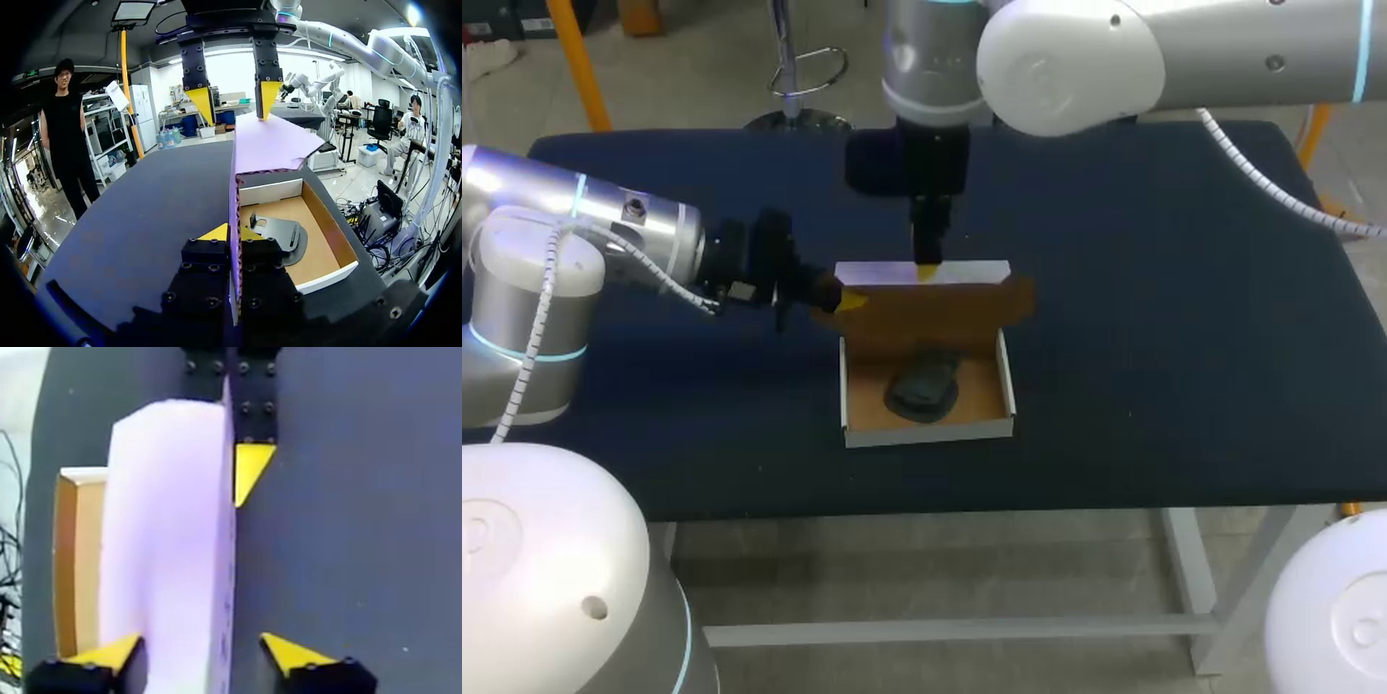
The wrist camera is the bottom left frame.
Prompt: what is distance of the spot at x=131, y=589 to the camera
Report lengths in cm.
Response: 12.8 centimeters.

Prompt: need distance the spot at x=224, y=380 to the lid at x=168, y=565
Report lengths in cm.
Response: 9.4 centimeters.

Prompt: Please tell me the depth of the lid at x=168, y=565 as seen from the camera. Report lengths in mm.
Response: 126 millimeters.

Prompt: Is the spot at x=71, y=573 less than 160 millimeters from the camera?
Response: No.

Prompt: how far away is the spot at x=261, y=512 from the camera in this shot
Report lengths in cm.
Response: 29.3 centimeters.

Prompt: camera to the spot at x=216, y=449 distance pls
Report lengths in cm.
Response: 12.3 centimeters.

